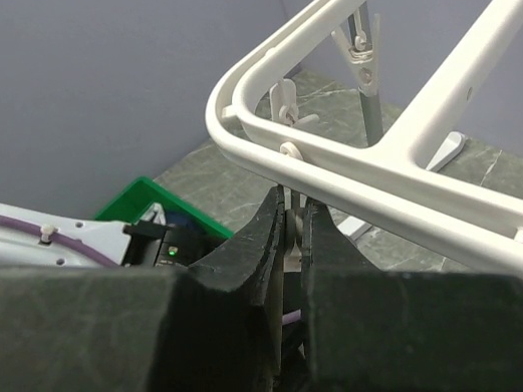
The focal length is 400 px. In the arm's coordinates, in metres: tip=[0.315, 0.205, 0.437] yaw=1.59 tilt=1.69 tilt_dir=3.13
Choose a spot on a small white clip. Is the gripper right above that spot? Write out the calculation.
Small white clip: at (282, 95)
Spot straight below the gripper: (297, 198)
Offset right in the image ≈ -0.005 m
Offset up in the image ≈ 0.051 m
Image right, in the arm's axes = (cos(yaw), sin(yaw)) = (cos(1.59), sin(1.59)) = (-0.019, 1.000)
Image up, in the arm's axes = (-sin(yaw), cos(yaw)) = (-1.000, -0.019)
Move = offset right × image right + offset up × image up = -0.005 × (-0.019, 1.000) + 0.051 × (-1.000, -0.019) = (-0.051, -0.006) m
Target = tip + move = (0.315, 0.205) + (-0.051, -0.006) = (0.264, 0.199) m
Length of the move = √((-0.051)² + (-0.006)²) = 0.051 m
Lined up (within 0.02 m)? 0.051 ≥ 0.02, so no
